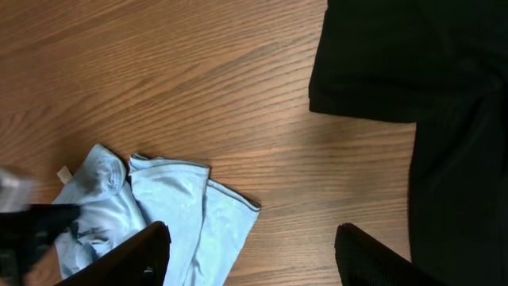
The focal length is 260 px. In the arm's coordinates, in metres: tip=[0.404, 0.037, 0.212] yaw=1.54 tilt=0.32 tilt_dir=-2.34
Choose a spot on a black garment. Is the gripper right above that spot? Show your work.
Black garment: pixel (411, 64)
Where the gripper would land: (296, 132)
Error right in the picture ≈ 0.110 m
Error up in the picture ≈ 0.075 m
Picture right, in the arm's axes = (cos(yaw), sin(yaw)) = (cos(1.54), sin(1.54)) = (0.031, 1.000)
Picture up, in the arm's axes = (-sin(yaw), cos(yaw)) = (-1.000, 0.031)
Move = error right × picture right + error up × picture up = 0.110 × (0.031, 1.000) + 0.075 × (-1.000, 0.031) = (-0.072, 0.112) m
Goal = tip + move = (0.404, 0.037) + (-0.072, 0.112) = (0.332, 0.149) m
Length of the move = √((-0.072)² + 0.112²) = 0.133 m
Lined up (within 0.02 m)? 0.133 ≥ 0.02, so no
